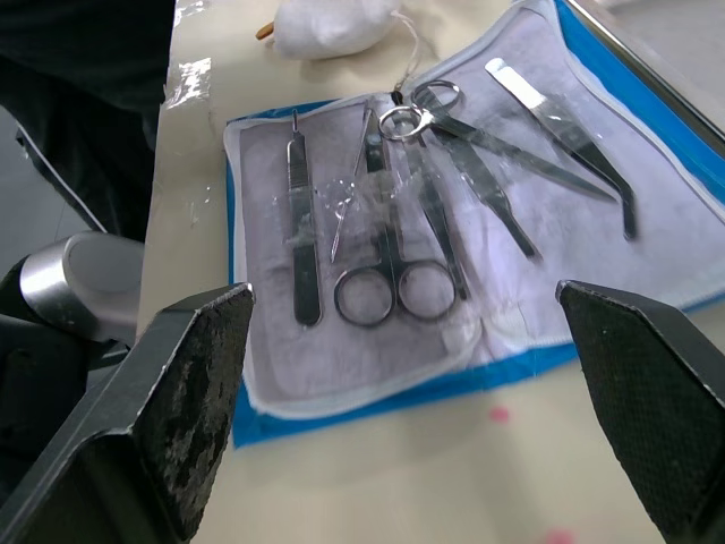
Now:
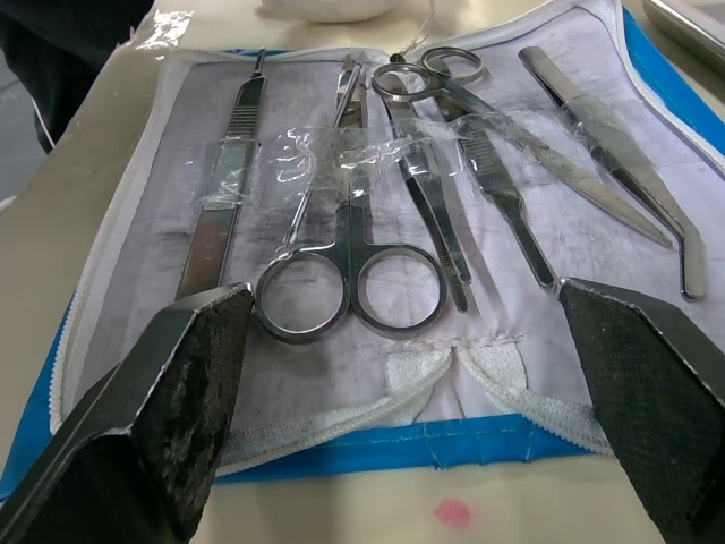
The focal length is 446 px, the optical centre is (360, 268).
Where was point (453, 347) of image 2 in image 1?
[481, 317]
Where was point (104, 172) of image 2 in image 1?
[201, 224]
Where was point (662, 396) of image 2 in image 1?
on the gripper
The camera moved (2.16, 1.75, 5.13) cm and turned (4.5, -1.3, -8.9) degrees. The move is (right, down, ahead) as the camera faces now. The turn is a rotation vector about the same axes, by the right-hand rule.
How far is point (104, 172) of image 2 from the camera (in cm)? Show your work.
Match in image 1: (201, 224)
Lens distortion: small
Without the rotation = (201, 224) rotated by (-4.5, 1.3, 8.9) degrees = (219, 236)
Disparity in x = 219 - 104 = 115 px
Pixels from centre = 219 - 360 = -141 px
Depth = (focal length × move right - pixels from centre × move ahead) / disparity = (446 × 2.16 - (-141) × 5.13) / 115 = (963.36 - (-723.33)) / 115 = 1686.69 / 115 = 14.7 cm
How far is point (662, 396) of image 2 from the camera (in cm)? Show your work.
Match in image 1: it moves with the camera, so can't triangulate
Depth ≈ 6.7 cm
